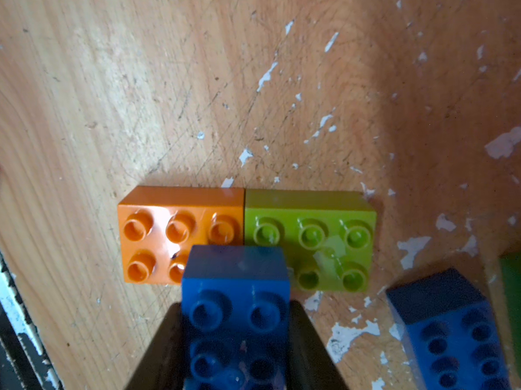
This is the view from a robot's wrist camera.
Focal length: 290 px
Q: Is the lime brick at [321, 224]'s width under 0.03 m? Return JSON.
A: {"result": false}
Q: Find the distance between the orange brick at [168, 219] and the blue lego brick at [442, 313]. Measure in m. Return JSON.
A: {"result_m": 0.111}
Q: Compute the depth of the lime brick at [321, 224] in camera coordinates. Measure in m. Return JSON.
A: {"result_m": 0.108}
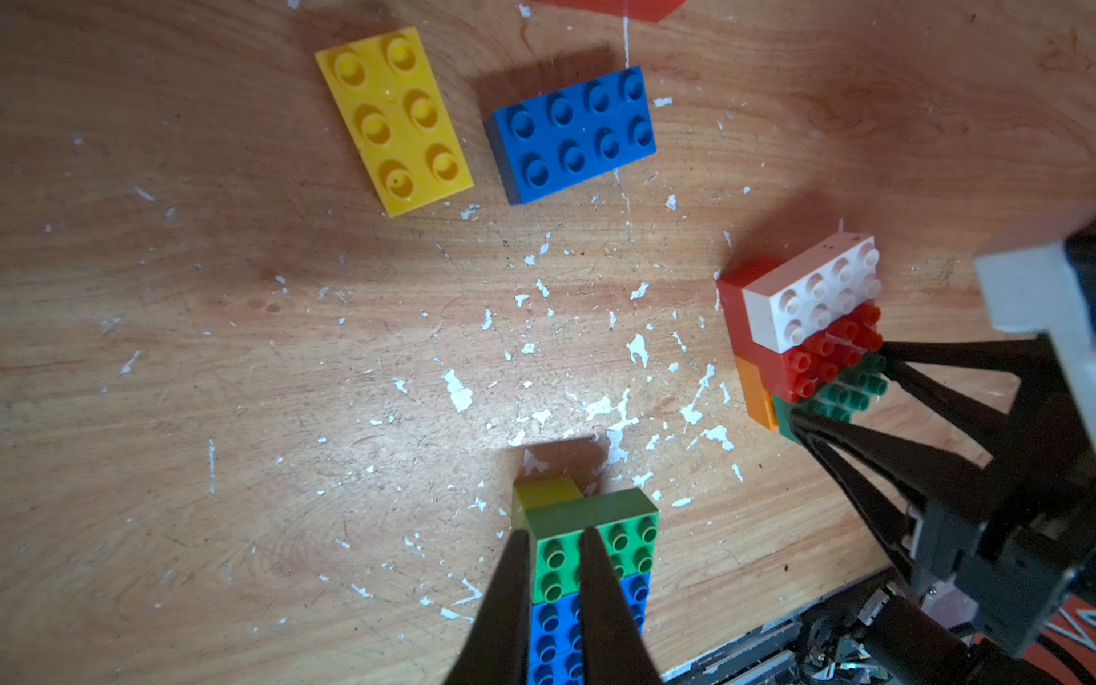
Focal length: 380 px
Q: Is the yellow brick at [378, 75]'s width under 0.014 m? Return JSON.
A: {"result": false}
Q: Find the distance between the lime-green studded plastic brick at [622, 515] and the red lego brick at [797, 372]. Measure in m. Return JSON.
A: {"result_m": 0.115}
Q: Compute the depth of the lime-green studded plastic brick at [622, 515] in camera coordinates. Measure in m. Return JSON.
A: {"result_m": 0.182}
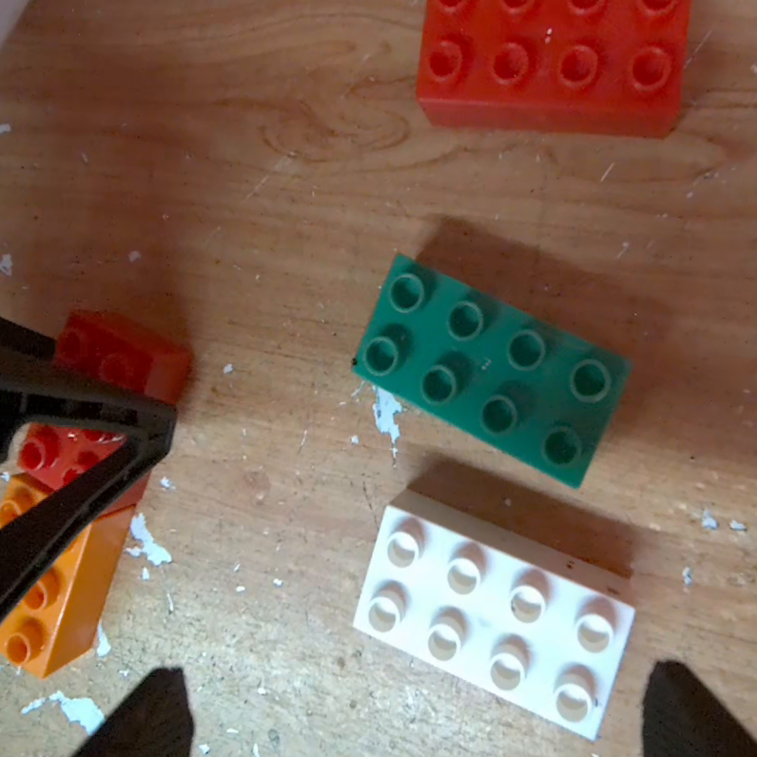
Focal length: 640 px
Q: Is the dark green brick at [460, 353]'s width under 0.05 m? Return JSON.
A: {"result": true}
Q: Compute the depth of the dark green brick at [460, 353] in camera coordinates. Measure in m. Return JSON.
A: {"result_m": 0.160}
